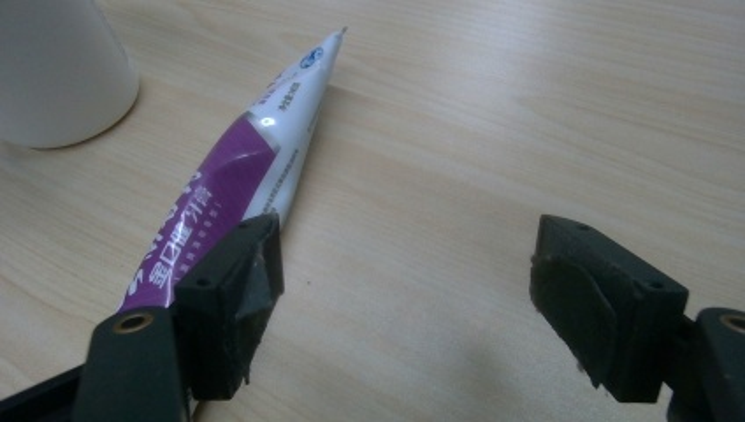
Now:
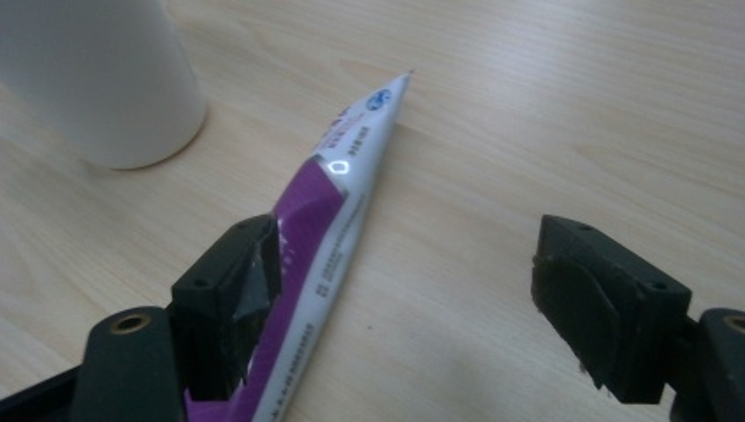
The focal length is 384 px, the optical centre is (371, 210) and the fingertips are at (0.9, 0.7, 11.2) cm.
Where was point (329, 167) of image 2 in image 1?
[259, 123]
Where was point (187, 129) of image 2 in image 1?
[119, 106]
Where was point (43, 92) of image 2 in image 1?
out of view
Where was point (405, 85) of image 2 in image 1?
[338, 42]
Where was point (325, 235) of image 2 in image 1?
[256, 190]
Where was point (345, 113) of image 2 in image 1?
[279, 76]
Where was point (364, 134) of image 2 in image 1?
[295, 89]
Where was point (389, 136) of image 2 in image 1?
[322, 92]
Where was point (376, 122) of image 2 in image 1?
[308, 78]
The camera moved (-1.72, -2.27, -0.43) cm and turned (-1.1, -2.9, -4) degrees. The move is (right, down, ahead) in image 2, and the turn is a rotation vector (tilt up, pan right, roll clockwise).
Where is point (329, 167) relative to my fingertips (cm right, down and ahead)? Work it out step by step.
Same point in image 1: (259, 123)
Lens distortion: small
Corrected for the turn = (259, 123) rotated by (1.1, 2.9, 4) degrees = (286, 110)
Disparity in y = 110 - 167 = -57 px
Pixels from centre = 110 - 210 = -100 px
Depth = (focal length * move down - pixels from centre * move ahead) / disparity = (384 * (-2.27) - (-100) * (-0.43)) / (-57) = (-871.68 - 43) / (-57) = -914.68 / (-57) = 16.0 cm
Right of the camera = (x - centre x) * depth / focal length = (329 - 371) * 16.0 / 384 = -1.8 cm
Down from the camera = (y - centre y) * depth / focal length = (167 - 210) * 16.0 / 384 = -1.8 cm
Offset = (right, down, depth) - fingertips = (-1.8, -1.8, 16.0) - (0.9, 0.7, 11.2) = (-2.7, -2.5, 4.8) cm
Is that point where the fingertips would close? no
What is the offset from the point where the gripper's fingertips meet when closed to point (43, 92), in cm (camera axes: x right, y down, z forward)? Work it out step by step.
Same point in image 1: out of view, so can't triangulate
Depth ~ 14.9 cm
Right of the camera ~ -12.9 cm
Down from the camera ~ -4.7 cm
Offset = (right, down, depth) - fingertips = (-12.9, -4.7, 14.9) - (0.9, 0.7, 11.2) = (-13.8, -5.4, 3.7) cm
Is that point where the fingertips would close? no
